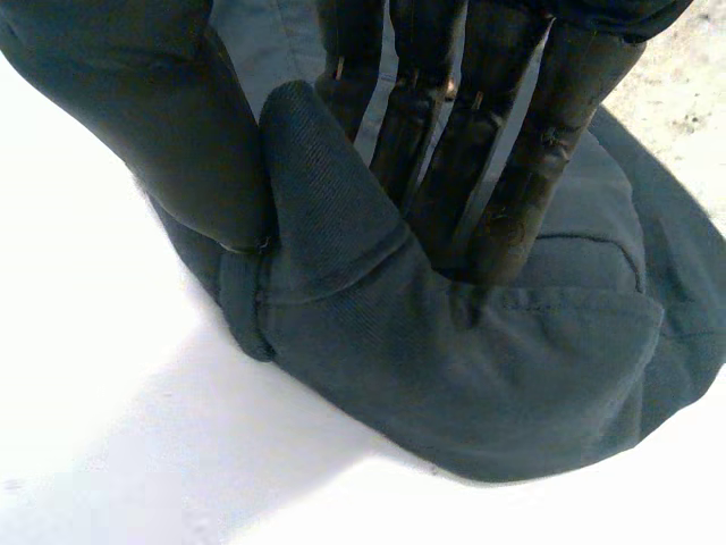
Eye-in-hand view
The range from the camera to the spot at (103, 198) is 14.0 cm.
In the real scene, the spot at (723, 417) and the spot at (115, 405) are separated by 26.0 cm, point to point.
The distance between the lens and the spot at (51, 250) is 12.0 cm.
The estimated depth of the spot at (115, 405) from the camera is 10.2 cm.
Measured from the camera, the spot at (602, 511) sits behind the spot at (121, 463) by 4.7 cm.
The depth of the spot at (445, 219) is 12.1 cm.
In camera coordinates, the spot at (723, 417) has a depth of 21.3 cm.
